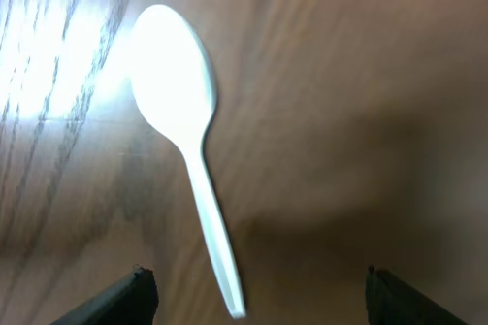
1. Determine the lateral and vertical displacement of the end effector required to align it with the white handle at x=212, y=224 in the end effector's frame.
Shift 2.4 cm left and 2.9 cm down.
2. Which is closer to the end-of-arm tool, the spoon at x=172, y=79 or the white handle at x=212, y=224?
The answer is the white handle.
